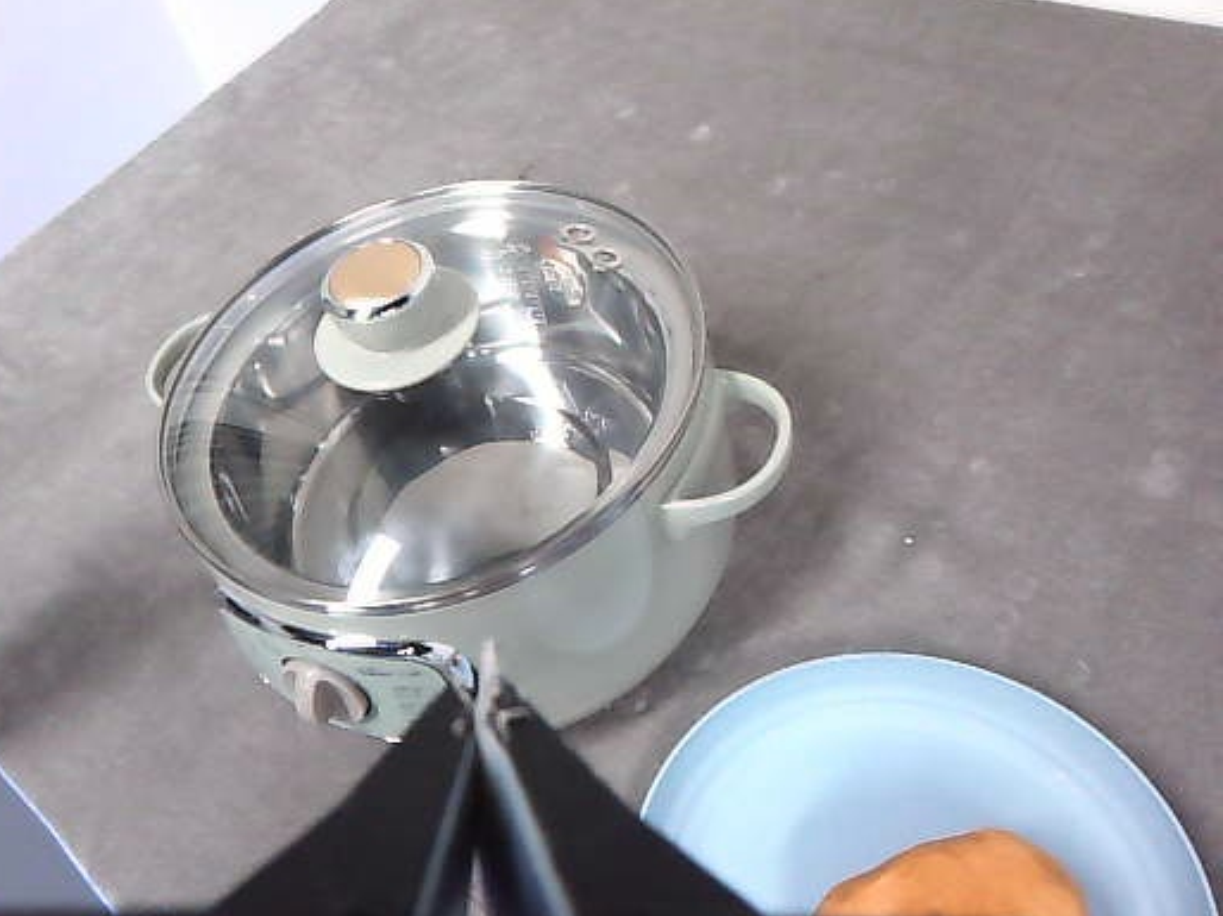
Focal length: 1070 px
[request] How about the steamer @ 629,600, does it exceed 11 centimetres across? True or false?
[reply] True.
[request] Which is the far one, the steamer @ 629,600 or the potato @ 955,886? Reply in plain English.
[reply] The more distant is the steamer.
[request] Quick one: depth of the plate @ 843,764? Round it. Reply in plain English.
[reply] 44 centimetres.
